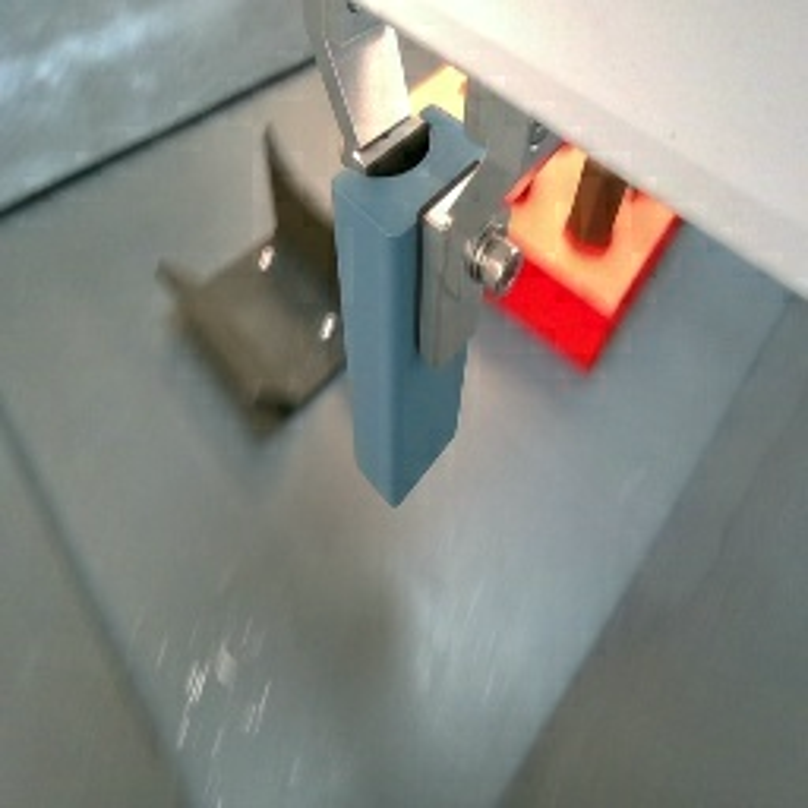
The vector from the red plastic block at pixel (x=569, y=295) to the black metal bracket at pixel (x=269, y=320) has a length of 214mm.
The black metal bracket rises 51mm from the table.
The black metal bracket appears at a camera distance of 364mm.
